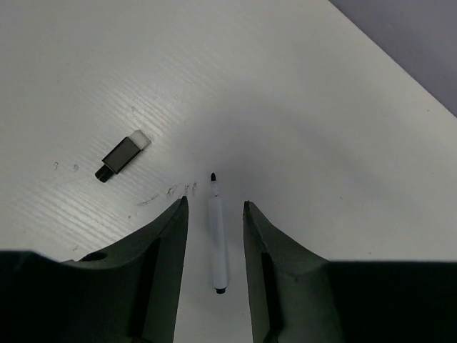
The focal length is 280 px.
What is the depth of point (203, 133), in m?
0.195
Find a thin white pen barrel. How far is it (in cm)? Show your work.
Location: (215, 203)
Opposite edges: (215, 197), (220, 289)
Size in the image = sqrt((220 - 215)**2 + (289 - 197)**2) = 92 px
True size ~ 7.0 cm
Distance = focal length * true size / size in the image = 280 * 7.0 / 92 = 21.3 cm
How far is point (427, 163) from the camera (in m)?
0.221
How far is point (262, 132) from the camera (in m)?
0.200
